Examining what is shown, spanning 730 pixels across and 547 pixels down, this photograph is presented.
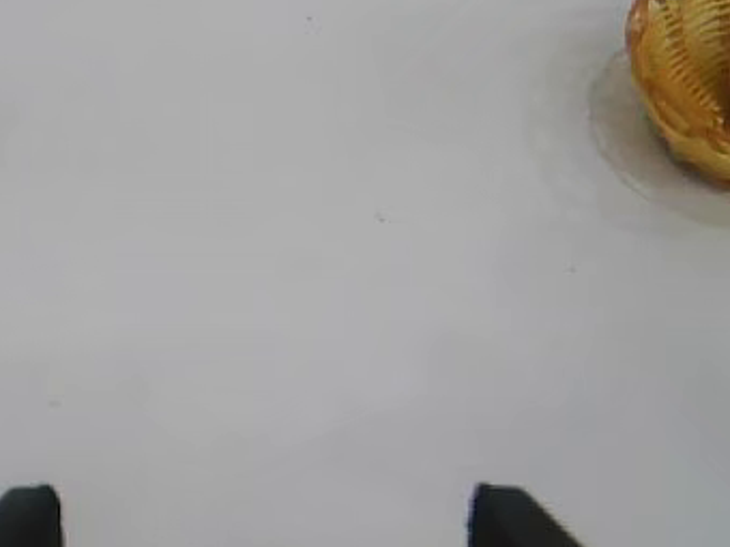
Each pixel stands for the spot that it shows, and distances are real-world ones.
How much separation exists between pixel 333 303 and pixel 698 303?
13.8 centimetres

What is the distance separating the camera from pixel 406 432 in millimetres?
389

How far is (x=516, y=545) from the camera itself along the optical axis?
0.105m

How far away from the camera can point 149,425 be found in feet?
1.250

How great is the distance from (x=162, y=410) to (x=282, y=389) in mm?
43

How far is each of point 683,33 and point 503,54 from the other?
76mm

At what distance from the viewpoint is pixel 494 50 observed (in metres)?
0.511

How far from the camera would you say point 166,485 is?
36.8cm

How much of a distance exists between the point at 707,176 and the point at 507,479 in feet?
0.559

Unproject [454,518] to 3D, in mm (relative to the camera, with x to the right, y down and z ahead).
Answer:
(29, 82, 371)

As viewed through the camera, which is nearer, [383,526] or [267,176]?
[383,526]

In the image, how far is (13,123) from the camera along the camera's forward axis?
0.461m

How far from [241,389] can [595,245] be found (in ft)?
0.504

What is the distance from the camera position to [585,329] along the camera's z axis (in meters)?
0.423

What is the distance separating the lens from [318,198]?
1.478 ft

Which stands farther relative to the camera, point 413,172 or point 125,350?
point 413,172

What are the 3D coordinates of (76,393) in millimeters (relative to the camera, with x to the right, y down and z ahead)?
(-102, 43, 386)

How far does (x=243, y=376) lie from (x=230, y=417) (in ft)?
0.058

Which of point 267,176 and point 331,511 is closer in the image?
point 331,511

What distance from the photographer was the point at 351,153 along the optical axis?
0.467m

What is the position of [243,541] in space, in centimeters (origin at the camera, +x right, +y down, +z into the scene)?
(-4.0, 8.8, 35.9)
